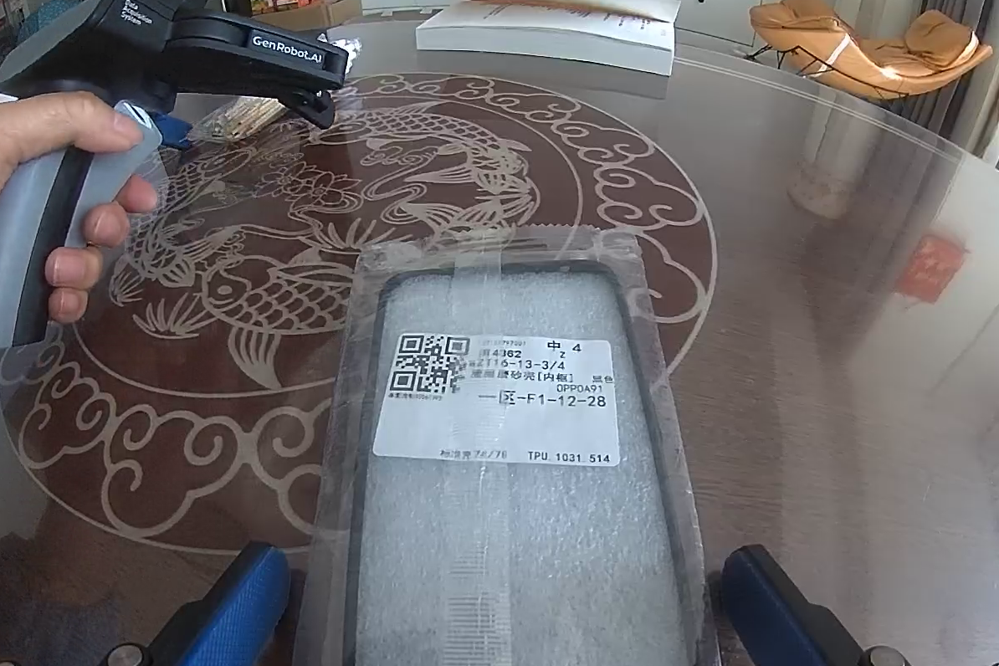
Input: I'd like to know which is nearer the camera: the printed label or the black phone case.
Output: black phone case
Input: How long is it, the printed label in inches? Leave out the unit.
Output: 2.3
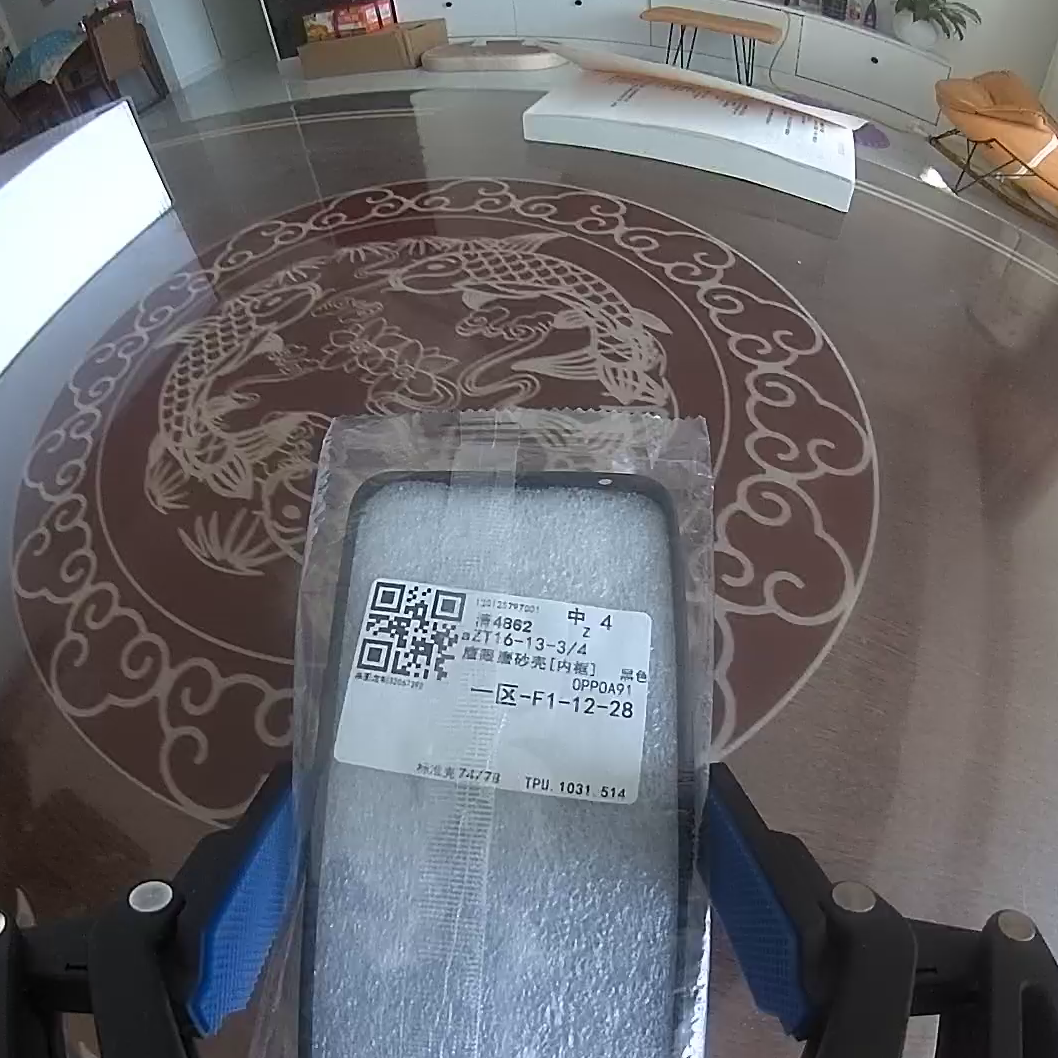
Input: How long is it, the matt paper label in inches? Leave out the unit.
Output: 2.1
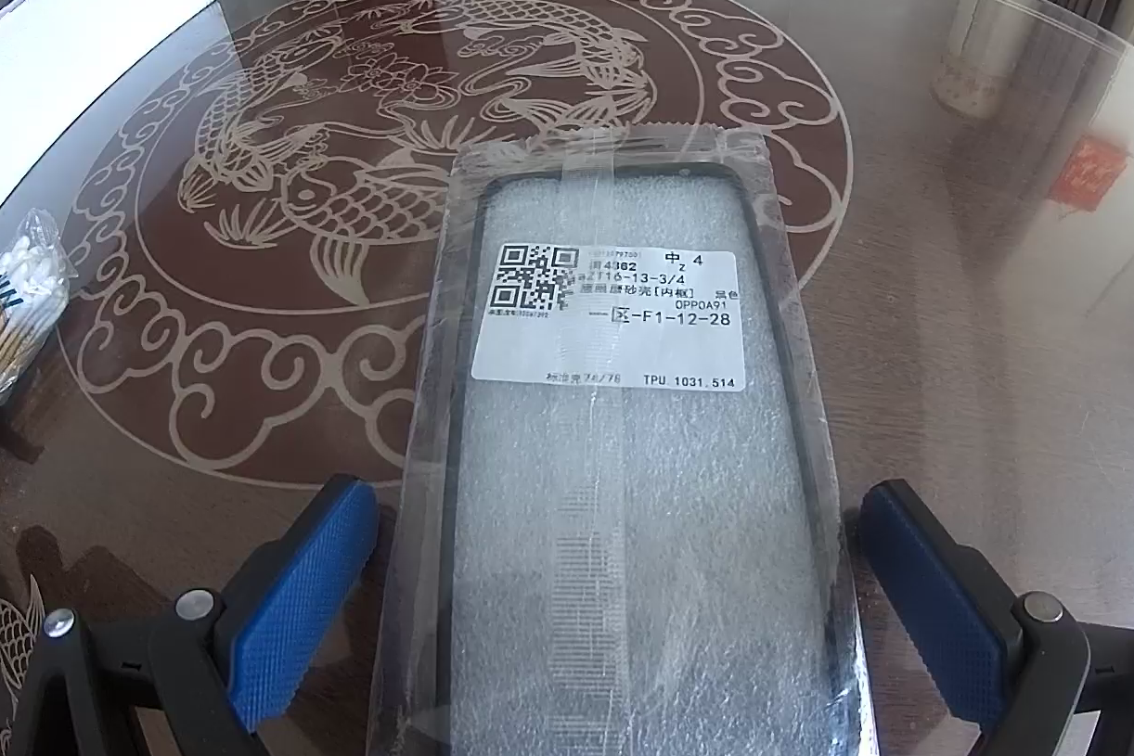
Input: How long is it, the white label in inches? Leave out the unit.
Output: 2.3
